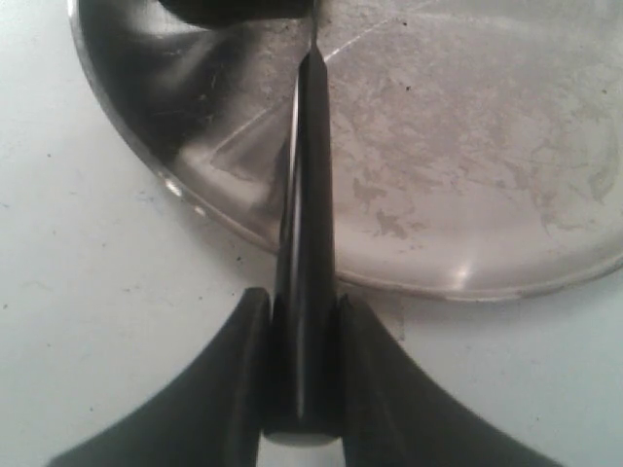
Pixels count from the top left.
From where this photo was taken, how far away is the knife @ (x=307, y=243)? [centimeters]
12.4
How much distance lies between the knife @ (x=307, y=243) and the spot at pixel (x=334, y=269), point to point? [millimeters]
10
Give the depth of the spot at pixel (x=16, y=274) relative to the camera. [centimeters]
14.2
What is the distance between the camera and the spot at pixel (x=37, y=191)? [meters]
0.153
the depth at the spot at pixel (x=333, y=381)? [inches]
4.1
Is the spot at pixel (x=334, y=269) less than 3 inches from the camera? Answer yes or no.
No
